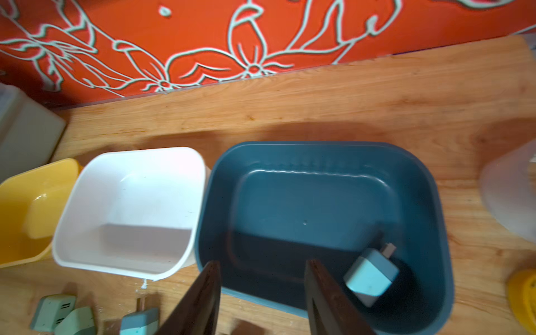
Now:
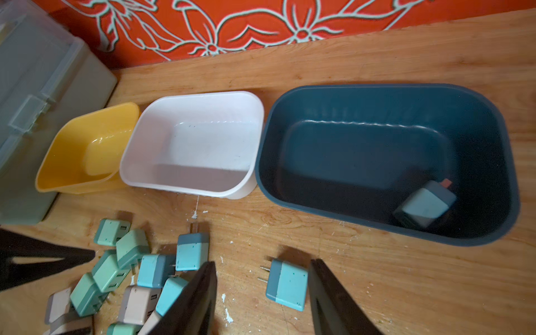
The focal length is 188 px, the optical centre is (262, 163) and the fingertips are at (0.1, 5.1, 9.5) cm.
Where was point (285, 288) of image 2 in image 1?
out of view
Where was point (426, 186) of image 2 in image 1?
[369, 257]
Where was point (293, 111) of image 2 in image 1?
[241, 164]
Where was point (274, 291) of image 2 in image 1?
out of view
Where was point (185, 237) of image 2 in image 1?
[129, 319]
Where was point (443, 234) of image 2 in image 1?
[388, 315]
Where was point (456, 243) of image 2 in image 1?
out of view
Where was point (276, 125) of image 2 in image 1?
[222, 182]
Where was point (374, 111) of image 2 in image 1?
[321, 162]
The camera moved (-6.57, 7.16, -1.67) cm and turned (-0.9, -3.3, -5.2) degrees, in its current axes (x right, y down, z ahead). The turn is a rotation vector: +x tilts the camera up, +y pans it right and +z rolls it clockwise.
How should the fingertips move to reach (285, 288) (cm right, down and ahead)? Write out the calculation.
Match in image 1: out of view, so can't triangulate
Estimated depth: about 21.9 cm
Right of the camera: about 2.7 cm
Down from the camera: about 13.7 cm
Offset = (right, down, depth) - fingertips = (2.7, 13.7, 21.9) - (0.1, 5.1, 9.5) = (2.6, 8.6, 12.4) cm
Between the fingers? no
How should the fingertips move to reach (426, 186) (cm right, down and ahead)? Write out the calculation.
Match in image 1: (369, 257)
Lens distortion: small
With the camera's turn undone = (369, 257) rotated by (0.9, 3.3, 5.2) degrees = (374, 266)
Parallax in y = 266 - 186 = 80 px
Pixels from centre = 266 - 163 = 103 px
Depth = (focal length * move down - pixels from centre * move ahead) / parallax = (188 * 7.16 - 103 * (-1.67)) / 80 = (1346.08 - (-172.01)) / 80 = 1518.09 / 80 = 19.0 cm
Right of the camera = (x - centre x) * depth / focal length = (426 - 262) * 19.0 / 188 = 16.6 cm
Down from the camera = (y - centre y) * depth / focal length = (186 - 163) * 19.0 / 188 = 2.3 cm
Offset = (right, down, depth) - fingertips = (16.6, 2.3, 19.0) - (0.1, 5.1, 9.5) = (16.5, -2.8, 9.5) cm
Between the fingers? no
